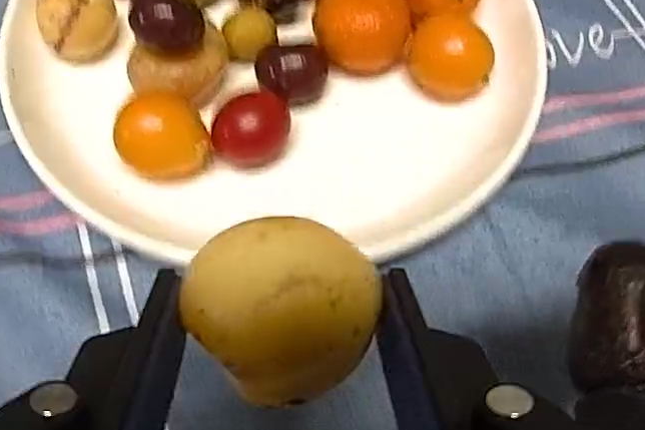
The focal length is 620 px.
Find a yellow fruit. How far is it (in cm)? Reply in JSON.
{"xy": [279, 308], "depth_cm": 10.1}
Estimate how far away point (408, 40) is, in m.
0.27
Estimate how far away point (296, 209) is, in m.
0.25
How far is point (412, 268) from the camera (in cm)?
24.3
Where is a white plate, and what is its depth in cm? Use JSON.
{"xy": [379, 192], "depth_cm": 25.5}
